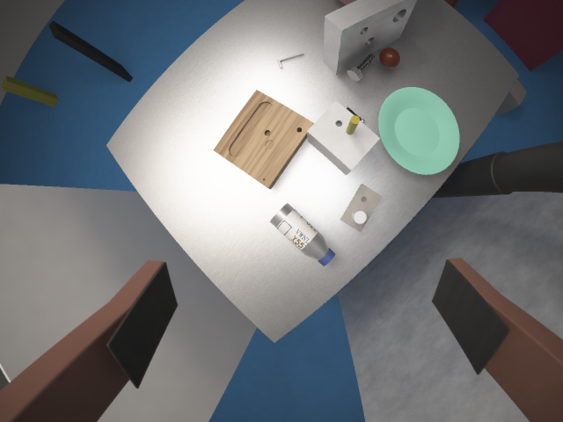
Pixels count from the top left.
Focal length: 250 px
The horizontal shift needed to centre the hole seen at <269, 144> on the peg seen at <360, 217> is 7.6 inches.
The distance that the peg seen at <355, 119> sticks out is 2.2 inches.
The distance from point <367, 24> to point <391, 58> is 4.1 inches.
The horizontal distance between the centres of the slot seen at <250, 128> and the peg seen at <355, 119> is 6.6 inches.
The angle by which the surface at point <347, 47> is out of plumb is 0°.
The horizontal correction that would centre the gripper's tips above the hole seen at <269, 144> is 6.0 inches.
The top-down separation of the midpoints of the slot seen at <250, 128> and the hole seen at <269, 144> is 1.8 inches.
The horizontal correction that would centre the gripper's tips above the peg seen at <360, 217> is 3.0 inches.
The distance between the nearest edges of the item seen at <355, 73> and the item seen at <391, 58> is 0.3 inches.
